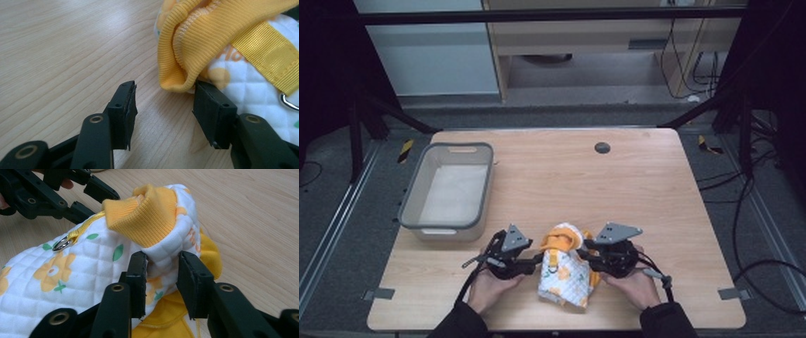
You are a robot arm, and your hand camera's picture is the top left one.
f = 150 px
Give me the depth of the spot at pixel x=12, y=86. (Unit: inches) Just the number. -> 5.4
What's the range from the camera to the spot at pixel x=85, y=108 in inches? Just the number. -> 5.0
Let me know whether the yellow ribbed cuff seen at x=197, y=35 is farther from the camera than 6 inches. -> No
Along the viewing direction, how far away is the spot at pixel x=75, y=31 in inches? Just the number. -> 7.0
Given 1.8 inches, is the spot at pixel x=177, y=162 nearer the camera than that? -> No
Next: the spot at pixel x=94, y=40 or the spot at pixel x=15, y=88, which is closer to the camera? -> spot at pixel x=15, y=88
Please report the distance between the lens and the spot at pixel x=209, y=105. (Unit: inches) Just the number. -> 3.1
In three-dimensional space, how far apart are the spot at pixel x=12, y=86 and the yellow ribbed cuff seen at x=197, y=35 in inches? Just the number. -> 6.4
